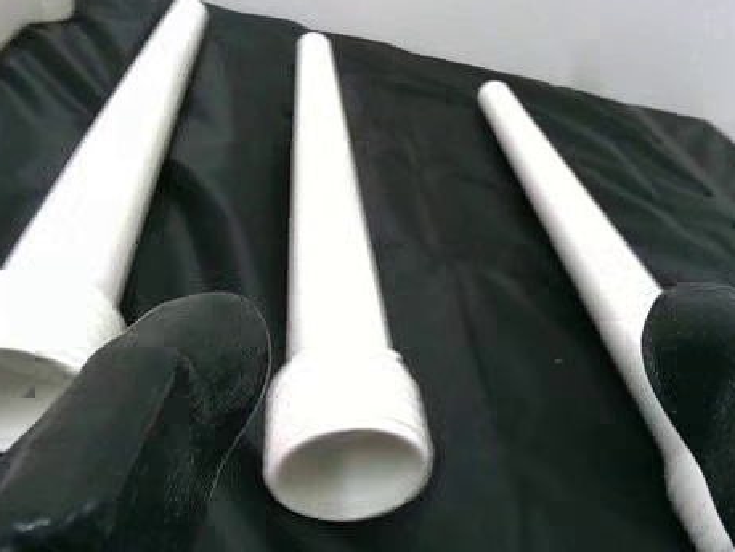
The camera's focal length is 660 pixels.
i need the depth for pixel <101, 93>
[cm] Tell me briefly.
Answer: I'd estimate 36.5 centimeters.
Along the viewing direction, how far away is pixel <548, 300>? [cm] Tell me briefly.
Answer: The depth is 30.6 centimeters.
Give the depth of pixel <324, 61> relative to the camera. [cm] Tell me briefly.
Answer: 44.0 centimeters from the camera.
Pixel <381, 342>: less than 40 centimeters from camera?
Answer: Yes.
